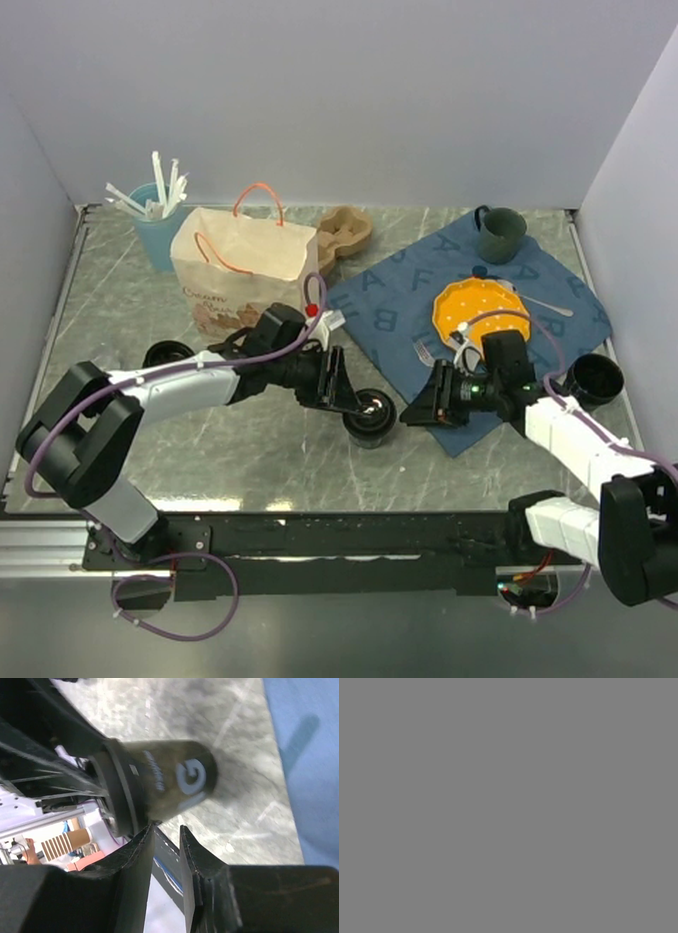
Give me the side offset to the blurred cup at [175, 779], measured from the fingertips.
0.006 m to the right
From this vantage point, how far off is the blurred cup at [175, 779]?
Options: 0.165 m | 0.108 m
0.165 m
